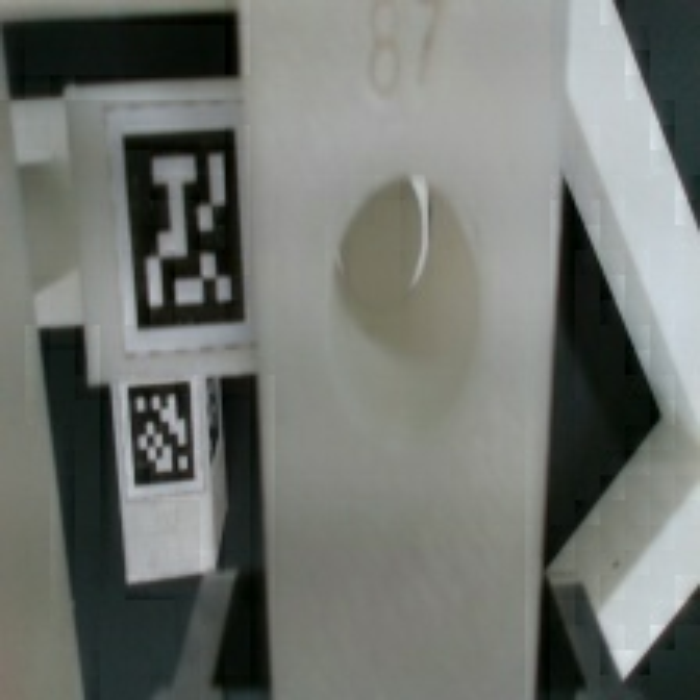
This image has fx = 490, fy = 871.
- What's the camera's distance to the spot at pixel column 142, row 129 (centimeters)? A rough figure will do. Return JSON.
- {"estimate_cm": 10}
- Farther one, the spot at pixel column 607, row 176 or the spot at pixel column 235, row 498? Return JSON.
- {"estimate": "spot at pixel column 235, row 498"}
- How far does the spot at pixel column 635, row 204 lie from the point of view of this shot (centimeters)? A rough figure will do. Return JSON.
- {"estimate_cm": 17}
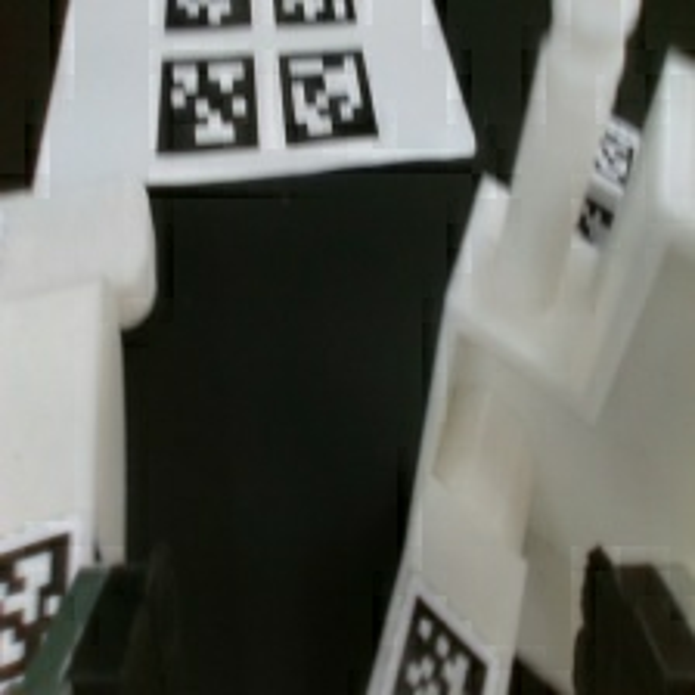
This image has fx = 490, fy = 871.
- What's the camera's distance to the spot at pixel column 376, row 556 (centimeters)? A rough figure will do. Return JSON.
- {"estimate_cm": 16}
- Farther one, the spot at pixel column 252, row 553 or the spot at pixel column 252, row 172? Return JSON.
- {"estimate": "spot at pixel column 252, row 172"}
- How far does the marker board at column 265, row 88 lie from the point of view of this shot (centimeters)? A rough figure will do. Return JSON.
- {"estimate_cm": 26}
